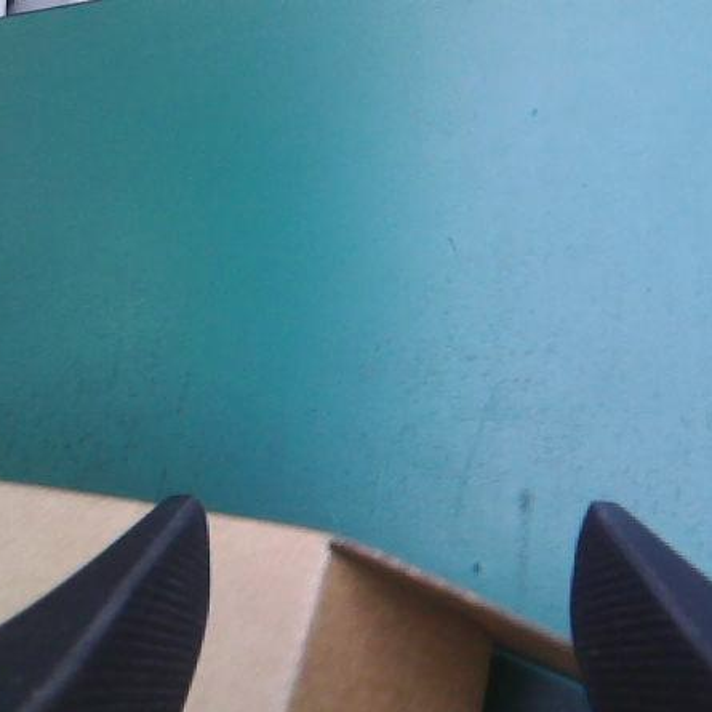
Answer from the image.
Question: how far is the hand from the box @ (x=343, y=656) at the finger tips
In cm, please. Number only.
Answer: 11.3

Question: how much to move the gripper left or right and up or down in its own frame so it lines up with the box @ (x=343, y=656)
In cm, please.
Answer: left 1.2, down 8.5

